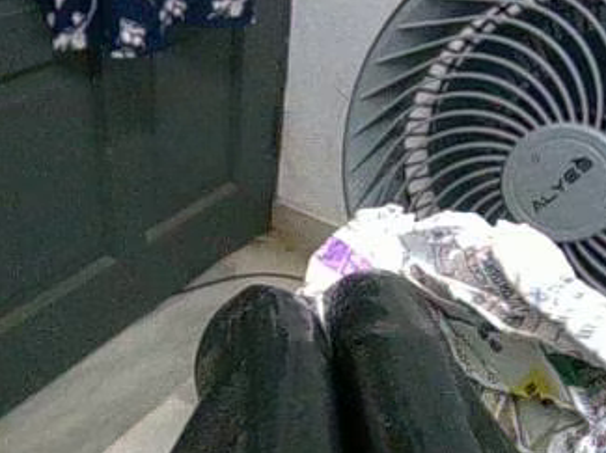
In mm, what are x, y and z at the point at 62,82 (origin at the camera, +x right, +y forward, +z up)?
(-308, 950, 183)

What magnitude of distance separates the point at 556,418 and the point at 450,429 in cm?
4.4

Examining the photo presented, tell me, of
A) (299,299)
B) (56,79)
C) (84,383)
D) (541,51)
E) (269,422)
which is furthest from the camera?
(84,383)

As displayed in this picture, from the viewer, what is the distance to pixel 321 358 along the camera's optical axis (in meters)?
0.077

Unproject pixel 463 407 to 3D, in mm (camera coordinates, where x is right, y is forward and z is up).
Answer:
(15, 69, -17)

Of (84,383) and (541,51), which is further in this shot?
(84,383)

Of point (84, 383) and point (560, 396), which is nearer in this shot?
point (560, 396)

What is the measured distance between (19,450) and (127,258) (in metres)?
0.321

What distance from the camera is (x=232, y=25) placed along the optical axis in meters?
1.059

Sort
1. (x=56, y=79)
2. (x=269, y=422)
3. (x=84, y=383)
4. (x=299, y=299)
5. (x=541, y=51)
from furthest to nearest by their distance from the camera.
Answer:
(x=84, y=383) → (x=56, y=79) → (x=541, y=51) → (x=299, y=299) → (x=269, y=422)

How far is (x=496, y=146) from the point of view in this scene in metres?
0.416

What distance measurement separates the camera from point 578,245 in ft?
1.331

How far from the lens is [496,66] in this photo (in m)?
0.409

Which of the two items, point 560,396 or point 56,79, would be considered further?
point 56,79

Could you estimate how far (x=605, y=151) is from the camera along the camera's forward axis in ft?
1.273

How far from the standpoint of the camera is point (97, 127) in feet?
3.349

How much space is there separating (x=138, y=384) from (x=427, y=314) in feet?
3.566

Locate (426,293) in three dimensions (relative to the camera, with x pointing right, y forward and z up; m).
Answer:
(0.020, 0.122, -0.011)

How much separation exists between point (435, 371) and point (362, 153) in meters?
0.385

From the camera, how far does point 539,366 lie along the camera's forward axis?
0.324 ft

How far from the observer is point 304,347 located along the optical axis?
0.075 m

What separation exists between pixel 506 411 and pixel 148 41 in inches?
32.58

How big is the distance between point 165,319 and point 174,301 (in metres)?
0.048
